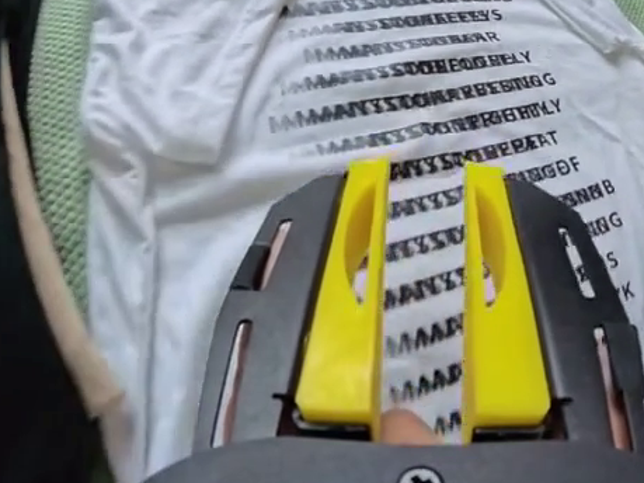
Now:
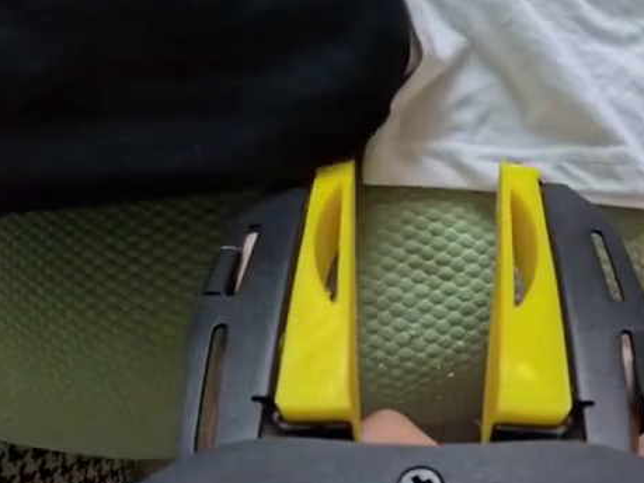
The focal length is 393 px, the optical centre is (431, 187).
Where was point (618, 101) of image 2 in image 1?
hidden
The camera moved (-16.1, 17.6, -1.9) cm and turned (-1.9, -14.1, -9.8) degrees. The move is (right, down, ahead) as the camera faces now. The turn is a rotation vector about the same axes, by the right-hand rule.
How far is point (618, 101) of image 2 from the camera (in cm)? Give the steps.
In image 1: hidden, so can't triangulate
Estimated depth ≈ 28.1 cm
